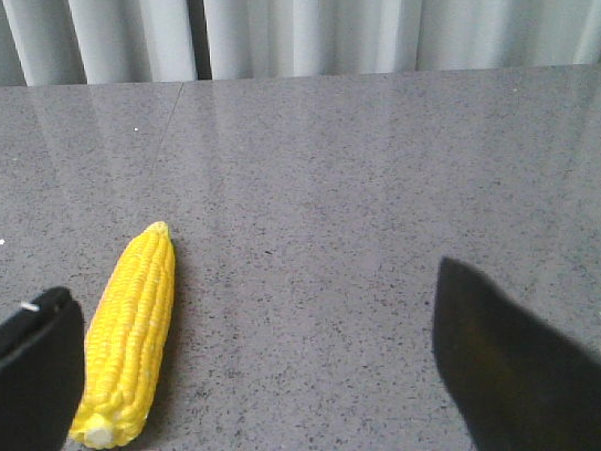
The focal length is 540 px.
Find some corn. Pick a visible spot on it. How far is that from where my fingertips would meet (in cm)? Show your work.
Where the fingertips would meet: pixel (265, 322), depth ~ 11.7 cm
Corn: pixel (126, 335), depth ~ 31.5 cm
Ahead = object depth - fingertip depth = 31.5 - 11.7 = 19.8 cm
Right of the fingertips ~ -7.5 cm
Down from the fingertips ~ 6.2 cm
Distance = sqrt(ahead**2 + right**2 + down**2) = sqrt(19.8**2 + (-7.5)**2 + 6.2**2) = 22.1 cm
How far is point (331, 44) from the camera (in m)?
0.735
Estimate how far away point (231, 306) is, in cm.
39.5
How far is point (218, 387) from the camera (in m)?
0.339
